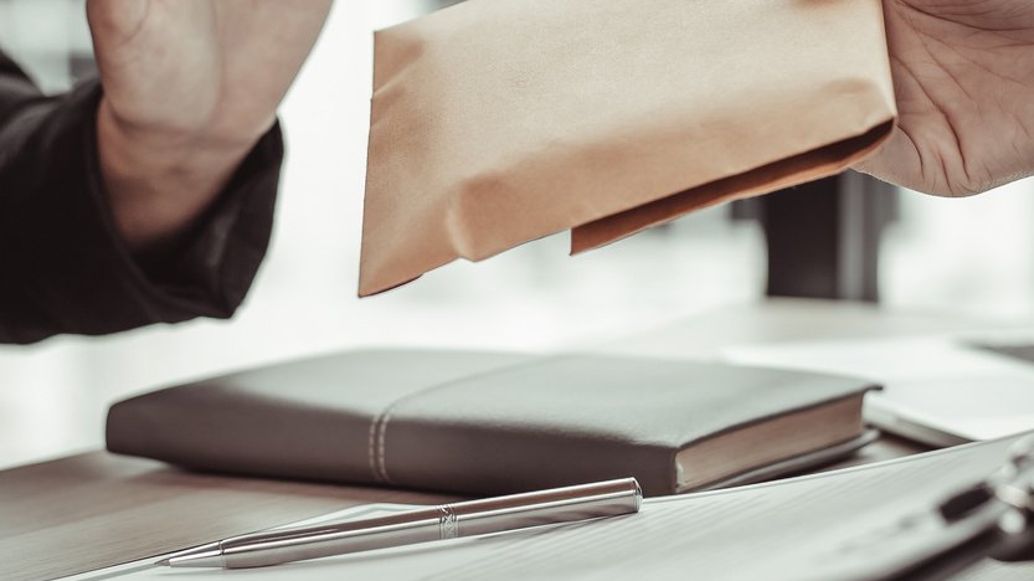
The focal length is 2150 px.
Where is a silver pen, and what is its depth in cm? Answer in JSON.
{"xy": [416, 525], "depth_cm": 51.9}
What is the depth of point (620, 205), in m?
0.50
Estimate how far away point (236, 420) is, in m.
0.63
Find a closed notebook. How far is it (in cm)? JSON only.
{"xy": [494, 418], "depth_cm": 59.4}
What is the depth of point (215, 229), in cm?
74.3
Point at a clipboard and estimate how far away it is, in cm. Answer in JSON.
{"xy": [560, 576], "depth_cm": 45.9}
